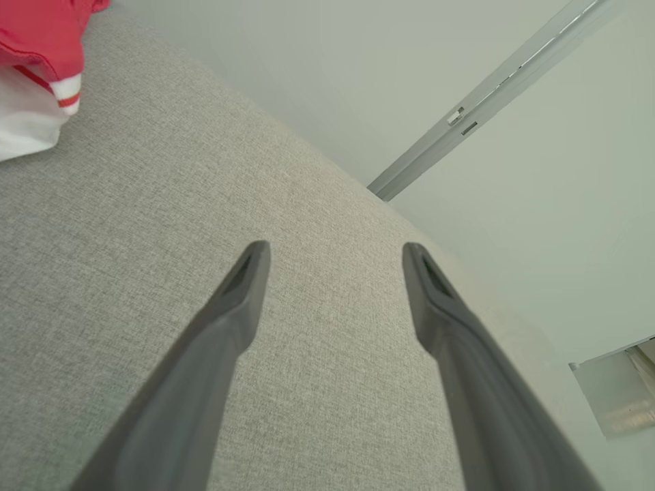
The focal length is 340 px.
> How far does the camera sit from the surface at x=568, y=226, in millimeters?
820
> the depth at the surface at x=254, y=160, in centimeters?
29.7
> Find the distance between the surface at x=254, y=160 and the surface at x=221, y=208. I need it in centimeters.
8.0
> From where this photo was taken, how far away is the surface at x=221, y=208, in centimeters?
23.6
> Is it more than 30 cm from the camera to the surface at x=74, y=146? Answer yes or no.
No
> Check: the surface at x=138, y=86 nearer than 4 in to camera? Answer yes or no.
No
